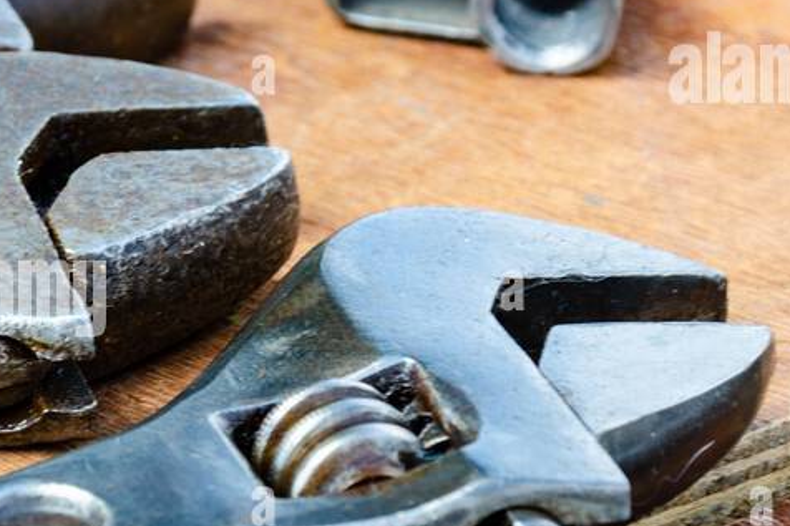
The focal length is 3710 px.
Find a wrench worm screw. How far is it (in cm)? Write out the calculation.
Pixel: (332, 440)
Endpoints: (251, 452), (412, 430)
Size in pixels = √((412 − 251)² + (452 − 430)²) = 162 px
Actual size ≈ 1.8 cm
Distance from the camera = focal length × actual size / size in pixels = 3710 × 1.8 / 162 = 41.2 cm
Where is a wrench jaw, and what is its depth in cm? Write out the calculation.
Pixel: (467, 410)
Endpoints: (165, 458), (769, 345)
Size in pixels = √((769 − 165)² + (458 − 345)²) = 614 px
Actual size ≈ 6.8 cm
Distance from the camera = focal length × actual size / size in pixels = 3710 × 6.8 / 614 = 41.1 cm
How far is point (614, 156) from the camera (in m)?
0.50
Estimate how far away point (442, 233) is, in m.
0.43
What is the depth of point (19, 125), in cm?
45.5
